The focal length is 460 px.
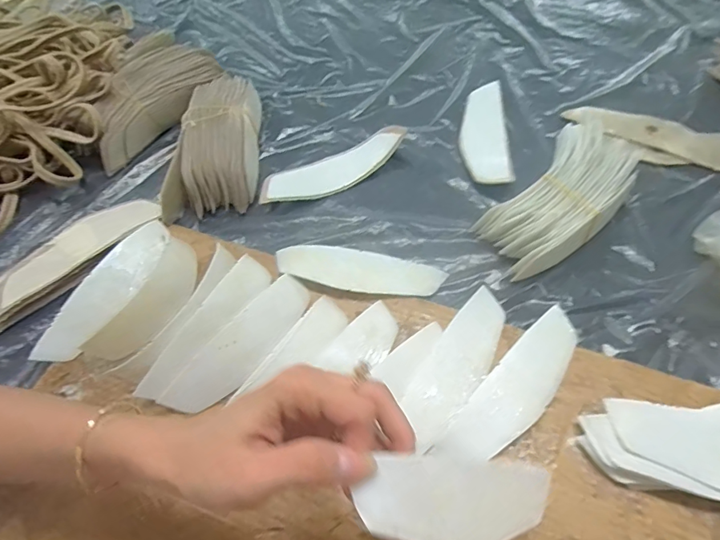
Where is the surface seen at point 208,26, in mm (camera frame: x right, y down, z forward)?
(-221, -355, 671)

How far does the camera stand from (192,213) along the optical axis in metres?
0.494

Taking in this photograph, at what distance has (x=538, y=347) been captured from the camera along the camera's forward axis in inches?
14.54

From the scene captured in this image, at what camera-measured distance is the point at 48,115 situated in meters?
0.515

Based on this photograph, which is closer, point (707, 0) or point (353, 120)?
point (353, 120)

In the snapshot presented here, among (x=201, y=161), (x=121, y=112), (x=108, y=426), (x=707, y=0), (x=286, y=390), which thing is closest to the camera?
(x=286, y=390)

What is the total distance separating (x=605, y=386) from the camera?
35.9 cm

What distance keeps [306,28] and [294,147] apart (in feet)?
0.778

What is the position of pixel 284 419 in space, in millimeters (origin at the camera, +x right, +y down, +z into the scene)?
(-37, 73, 225)

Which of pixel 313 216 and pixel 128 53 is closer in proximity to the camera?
pixel 313 216

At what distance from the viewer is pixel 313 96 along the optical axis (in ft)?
1.901

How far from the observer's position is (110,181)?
0.517 metres

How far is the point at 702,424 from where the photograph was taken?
12.06 inches

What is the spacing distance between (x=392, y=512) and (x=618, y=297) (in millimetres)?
295

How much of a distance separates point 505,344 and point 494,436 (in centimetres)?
7.9

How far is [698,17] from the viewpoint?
611mm

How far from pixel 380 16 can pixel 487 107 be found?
25.4cm

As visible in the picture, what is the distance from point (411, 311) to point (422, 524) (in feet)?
0.680

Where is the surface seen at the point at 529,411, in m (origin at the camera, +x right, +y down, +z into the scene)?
(0.127, 0.106, 0.345)

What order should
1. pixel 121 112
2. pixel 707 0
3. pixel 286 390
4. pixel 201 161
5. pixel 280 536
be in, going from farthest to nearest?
pixel 707 0 > pixel 121 112 > pixel 201 161 > pixel 280 536 > pixel 286 390

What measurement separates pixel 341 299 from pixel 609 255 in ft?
0.825

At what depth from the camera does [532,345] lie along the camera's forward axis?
1.212ft

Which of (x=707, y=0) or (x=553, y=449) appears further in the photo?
(x=707, y=0)
